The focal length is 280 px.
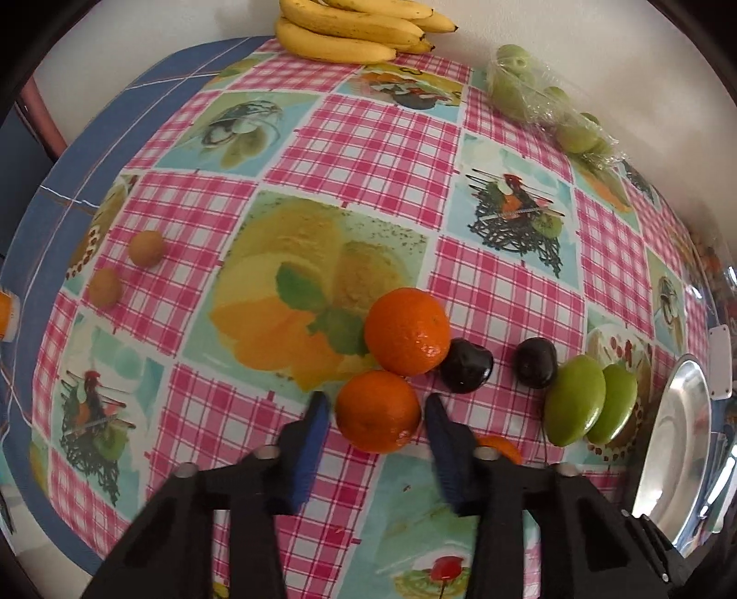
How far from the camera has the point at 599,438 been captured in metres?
0.128

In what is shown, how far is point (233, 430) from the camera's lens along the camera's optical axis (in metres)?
0.128

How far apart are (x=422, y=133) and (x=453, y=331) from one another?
6.53 inches

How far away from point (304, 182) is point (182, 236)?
0.090m

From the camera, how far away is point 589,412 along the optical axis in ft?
0.392

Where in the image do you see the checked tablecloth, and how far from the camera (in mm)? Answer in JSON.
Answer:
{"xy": [368, 152], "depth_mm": 180}

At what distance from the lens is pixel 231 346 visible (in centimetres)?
13.9

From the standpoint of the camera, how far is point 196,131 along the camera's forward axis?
0.175 meters

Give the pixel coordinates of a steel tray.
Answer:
[672, 455]

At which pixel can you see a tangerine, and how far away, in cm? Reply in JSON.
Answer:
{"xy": [378, 411], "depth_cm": 10.9}

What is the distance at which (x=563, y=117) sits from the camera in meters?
0.178

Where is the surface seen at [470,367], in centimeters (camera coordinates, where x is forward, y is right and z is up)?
(12.9, 4.6, -2.1)

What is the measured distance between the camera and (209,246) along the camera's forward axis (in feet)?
0.497

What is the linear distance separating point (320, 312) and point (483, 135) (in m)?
0.217

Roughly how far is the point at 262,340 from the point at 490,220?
16.7cm

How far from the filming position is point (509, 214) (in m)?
0.182

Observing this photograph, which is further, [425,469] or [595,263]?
[595,263]

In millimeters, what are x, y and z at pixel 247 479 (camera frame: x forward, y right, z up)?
(63, -35, -42)

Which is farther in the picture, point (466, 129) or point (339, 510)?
point (466, 129)

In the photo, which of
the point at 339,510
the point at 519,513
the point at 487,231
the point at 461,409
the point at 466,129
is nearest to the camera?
the point at 519,513
